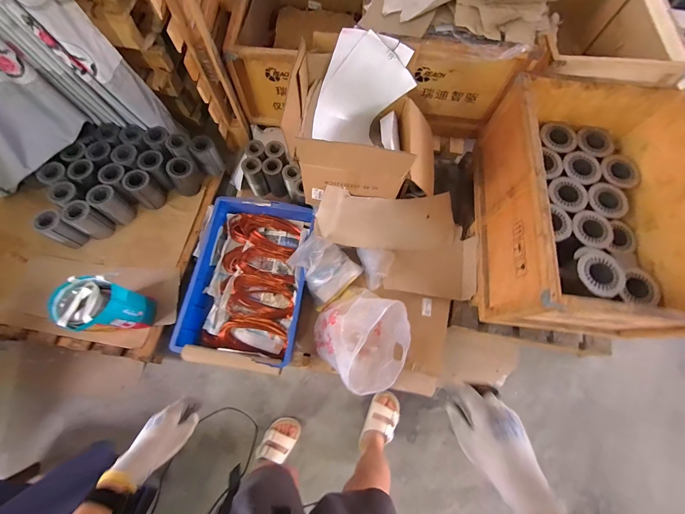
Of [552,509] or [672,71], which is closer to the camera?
[552,509]

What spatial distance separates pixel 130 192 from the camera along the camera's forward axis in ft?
4.275

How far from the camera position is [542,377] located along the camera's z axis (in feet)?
4.417

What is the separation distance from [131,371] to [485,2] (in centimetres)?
205.7

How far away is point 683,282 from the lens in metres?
1.073

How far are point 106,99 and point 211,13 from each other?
626 mm

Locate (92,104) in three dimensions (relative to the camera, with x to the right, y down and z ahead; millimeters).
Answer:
(-1127, -688, 1320)

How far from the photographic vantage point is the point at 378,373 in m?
1.120

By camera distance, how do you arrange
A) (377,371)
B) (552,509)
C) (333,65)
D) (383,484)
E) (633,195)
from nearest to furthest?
(552,509) < (383,484) < (333,65) < (377,371) < (633,195)

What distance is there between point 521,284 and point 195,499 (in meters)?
1.455

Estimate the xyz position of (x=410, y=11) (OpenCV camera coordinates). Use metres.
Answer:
(0.250, -0.902, 1.078)

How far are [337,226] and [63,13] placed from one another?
1.124 metres

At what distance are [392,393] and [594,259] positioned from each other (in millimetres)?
910

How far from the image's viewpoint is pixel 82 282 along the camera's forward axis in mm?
1049

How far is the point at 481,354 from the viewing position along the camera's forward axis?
4.602ft

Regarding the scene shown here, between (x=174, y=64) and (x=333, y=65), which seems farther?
(x=174, y=64)

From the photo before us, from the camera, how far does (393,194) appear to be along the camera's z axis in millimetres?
1118

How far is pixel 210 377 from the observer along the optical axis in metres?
1.341

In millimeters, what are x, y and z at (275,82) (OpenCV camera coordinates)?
(-327, -856, 1434)

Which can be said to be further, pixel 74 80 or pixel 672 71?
pixel 672 71

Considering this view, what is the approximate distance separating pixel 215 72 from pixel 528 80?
1.267 meters

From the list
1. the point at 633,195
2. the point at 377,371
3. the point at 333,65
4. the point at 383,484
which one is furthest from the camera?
the point at 633,195

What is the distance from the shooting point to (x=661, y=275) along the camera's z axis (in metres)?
1.153
